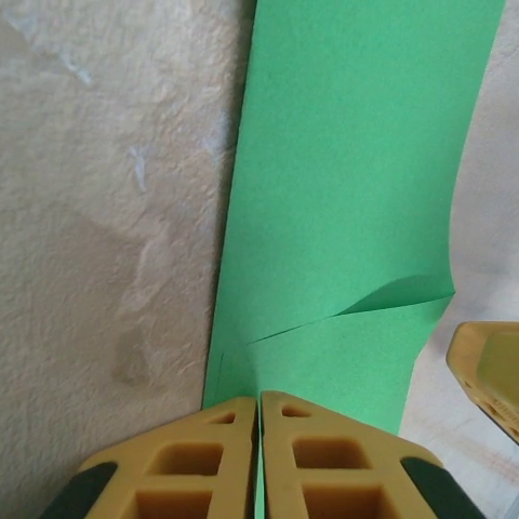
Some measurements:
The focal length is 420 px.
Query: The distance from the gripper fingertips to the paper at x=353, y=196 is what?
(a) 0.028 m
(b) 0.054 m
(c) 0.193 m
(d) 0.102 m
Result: (b) 0.054 m
